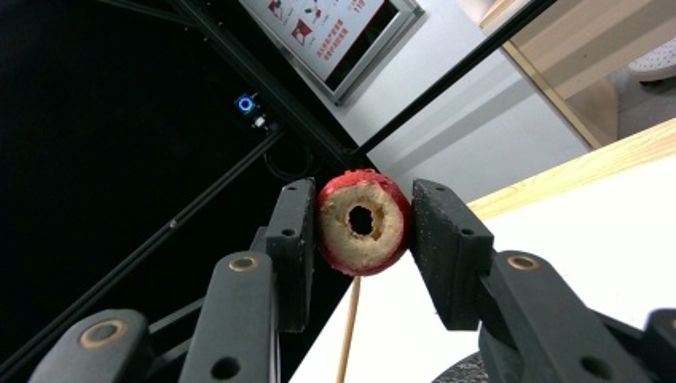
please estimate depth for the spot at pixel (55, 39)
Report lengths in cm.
Around 129.7 cm.
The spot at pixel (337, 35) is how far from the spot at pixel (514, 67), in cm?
About 78.1 cm.
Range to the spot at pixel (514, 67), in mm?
Estimated at 1340 mm.
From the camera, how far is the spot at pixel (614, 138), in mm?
That's 1436 mm.
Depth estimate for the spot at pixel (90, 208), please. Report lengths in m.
Somewhere near 1.209 m.
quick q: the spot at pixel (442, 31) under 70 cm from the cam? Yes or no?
no
